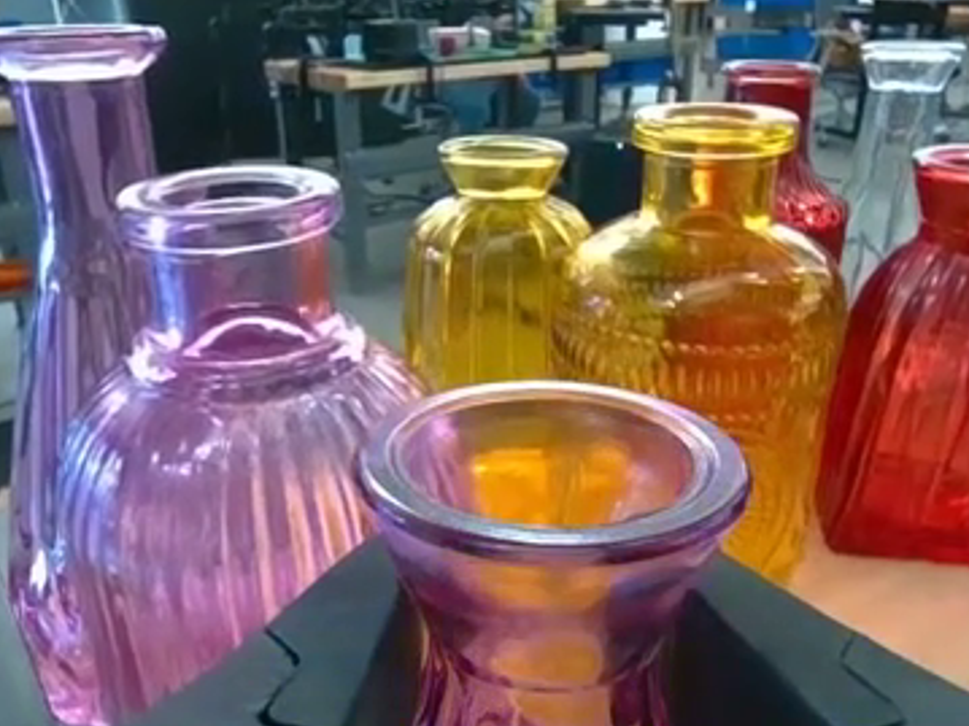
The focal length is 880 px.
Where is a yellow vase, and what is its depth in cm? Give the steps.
Position in the image: (703, 311)
Edge pixels: (560, 308), (837, 355)
Size in pixels = sqrt((837 - 560)^2 + (355 - 308)^2) = 281 px
Actual size ≈ 6.1 cm
Depth = focal length * actual size / size in pixels = 880 * 6.1 / 281 = 19.1 cm
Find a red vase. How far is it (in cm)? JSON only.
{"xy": [935, 419], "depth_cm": 23.9}
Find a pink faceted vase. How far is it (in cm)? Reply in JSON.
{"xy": [557, 489], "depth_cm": 10.2}
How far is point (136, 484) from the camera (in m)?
0.123
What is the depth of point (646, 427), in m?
0.095
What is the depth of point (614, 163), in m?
3.474
